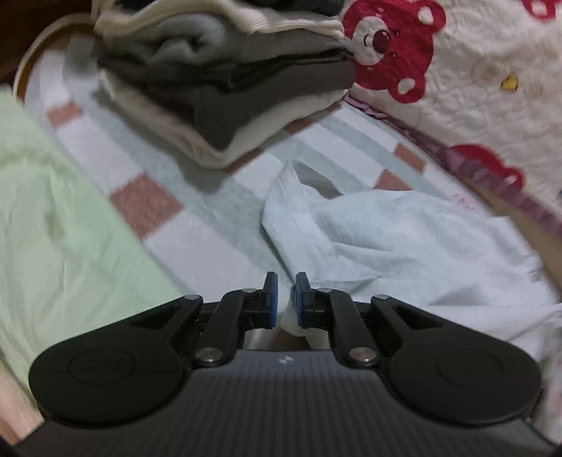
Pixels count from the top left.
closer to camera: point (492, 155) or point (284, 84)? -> Point (284, 84) is closest.
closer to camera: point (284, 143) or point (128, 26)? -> Point (128, 26) is closest.
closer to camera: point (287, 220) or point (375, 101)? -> Point (287, 220) is closest.
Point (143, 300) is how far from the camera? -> Close to 16.1 cm.
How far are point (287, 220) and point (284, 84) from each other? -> Straight line: 15.0 cm.
